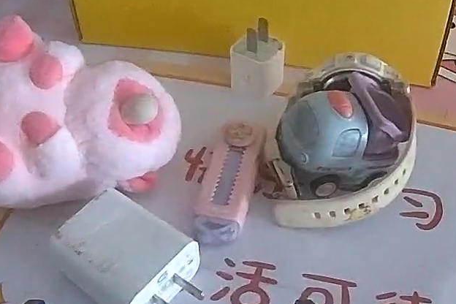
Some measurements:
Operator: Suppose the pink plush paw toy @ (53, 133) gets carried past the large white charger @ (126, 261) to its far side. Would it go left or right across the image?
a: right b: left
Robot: a
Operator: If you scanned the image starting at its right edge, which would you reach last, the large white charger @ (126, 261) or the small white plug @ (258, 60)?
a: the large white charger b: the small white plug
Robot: a
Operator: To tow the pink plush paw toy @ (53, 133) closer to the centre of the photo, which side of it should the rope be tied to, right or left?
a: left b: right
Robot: b
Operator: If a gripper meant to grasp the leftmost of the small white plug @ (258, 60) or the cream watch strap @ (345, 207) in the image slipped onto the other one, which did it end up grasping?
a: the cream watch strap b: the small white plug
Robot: a
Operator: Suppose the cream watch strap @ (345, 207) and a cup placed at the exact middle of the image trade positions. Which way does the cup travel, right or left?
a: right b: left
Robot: a
